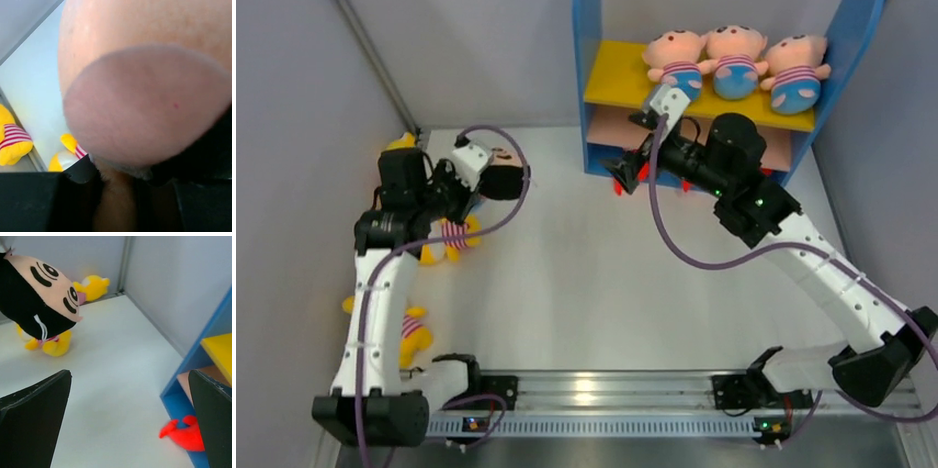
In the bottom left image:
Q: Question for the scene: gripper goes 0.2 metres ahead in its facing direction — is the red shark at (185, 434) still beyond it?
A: No.
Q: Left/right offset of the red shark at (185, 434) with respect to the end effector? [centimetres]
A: Right: 13.1 centimetres.
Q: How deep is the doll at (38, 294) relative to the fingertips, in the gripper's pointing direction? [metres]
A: 0.121 metres.
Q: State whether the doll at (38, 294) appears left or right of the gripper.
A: Left.
